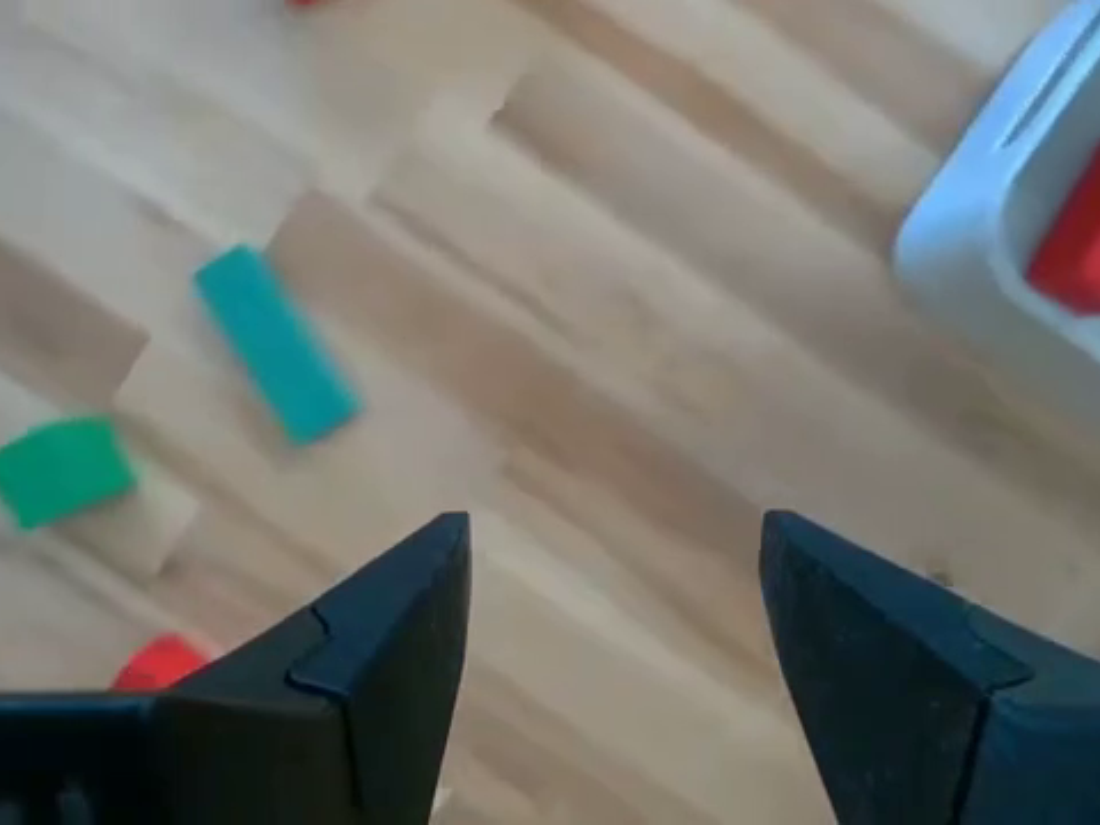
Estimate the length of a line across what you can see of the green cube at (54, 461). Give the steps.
True size ≈ 3.2 cm
Edge pixels: (40, 426), (74, 511)
Apparent size = √((74 − 40)² + (511 − 426)²) = 92 px
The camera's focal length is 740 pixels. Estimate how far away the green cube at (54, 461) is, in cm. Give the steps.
Distance = focal length × true size ÷ apparent size = 740 × 3.2 ÷ 92 = 25.7 cm
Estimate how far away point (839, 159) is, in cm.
28.1
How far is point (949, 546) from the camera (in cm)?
29.4
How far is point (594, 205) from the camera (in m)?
0.28
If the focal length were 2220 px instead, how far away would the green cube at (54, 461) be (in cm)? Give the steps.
Distance = focal length × true size ÷ apparent size = 2220 × 3.2 ÷ 92 = 77.2 cm
